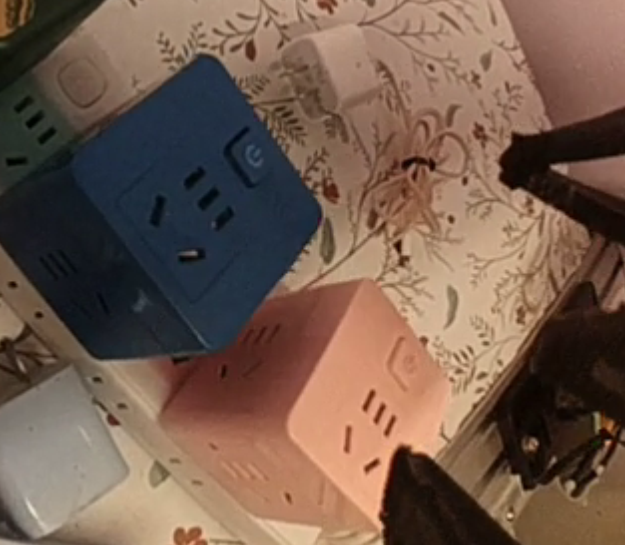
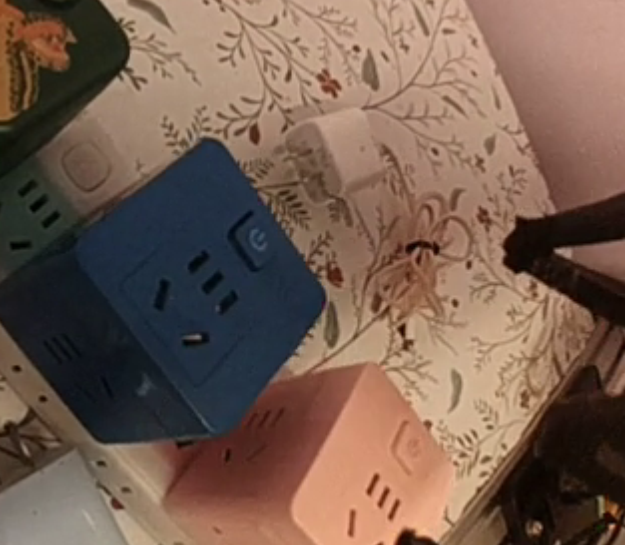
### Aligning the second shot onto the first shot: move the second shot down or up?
Up

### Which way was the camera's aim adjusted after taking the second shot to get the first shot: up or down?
Down

